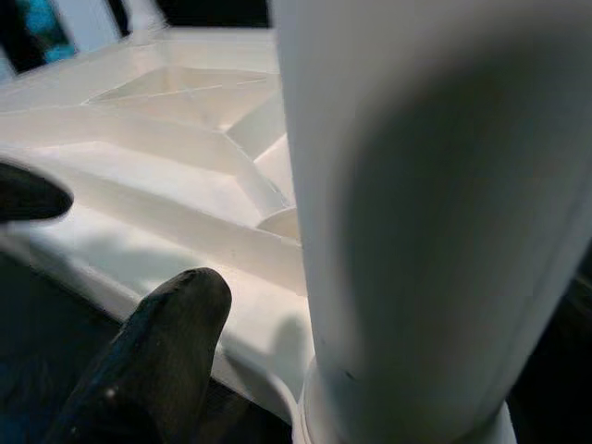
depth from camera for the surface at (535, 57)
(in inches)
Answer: approximately 2.5 inches
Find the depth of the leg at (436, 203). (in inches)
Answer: approximately 1.8 inches
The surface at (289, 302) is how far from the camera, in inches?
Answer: approximately 5.9 inches
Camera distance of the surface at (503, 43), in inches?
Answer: approximately 2.5 inches
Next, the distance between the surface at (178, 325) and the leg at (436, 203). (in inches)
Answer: approximately 2.0 inches
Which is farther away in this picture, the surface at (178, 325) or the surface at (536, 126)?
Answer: the surface at (178, 325)
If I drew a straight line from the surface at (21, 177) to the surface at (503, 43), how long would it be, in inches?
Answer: approximately 5.5 inches
